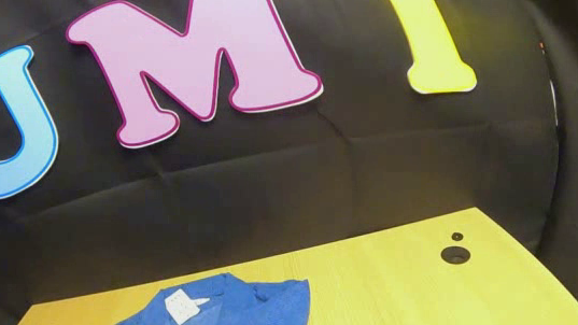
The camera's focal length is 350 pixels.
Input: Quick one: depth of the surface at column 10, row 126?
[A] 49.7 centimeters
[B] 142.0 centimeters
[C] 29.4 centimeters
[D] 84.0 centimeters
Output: [A] 49.7 centimeters
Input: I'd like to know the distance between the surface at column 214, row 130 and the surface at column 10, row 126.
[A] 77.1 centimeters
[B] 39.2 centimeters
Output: [B] 39.2 centimeters
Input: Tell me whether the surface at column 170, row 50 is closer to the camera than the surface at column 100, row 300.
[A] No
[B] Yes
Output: [B] Yes
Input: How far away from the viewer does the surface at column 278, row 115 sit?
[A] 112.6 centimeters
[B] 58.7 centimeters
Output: [B] 58.7 centimeters
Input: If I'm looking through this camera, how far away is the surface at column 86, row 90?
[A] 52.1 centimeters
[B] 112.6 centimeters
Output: [A] 52.1 centimeters
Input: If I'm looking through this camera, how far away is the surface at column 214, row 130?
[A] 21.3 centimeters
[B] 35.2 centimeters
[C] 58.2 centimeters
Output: [C] 58.2 centimeters
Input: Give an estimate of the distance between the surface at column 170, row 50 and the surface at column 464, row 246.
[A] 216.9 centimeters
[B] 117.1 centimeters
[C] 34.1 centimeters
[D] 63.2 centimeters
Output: [D] 63.2 centimeters
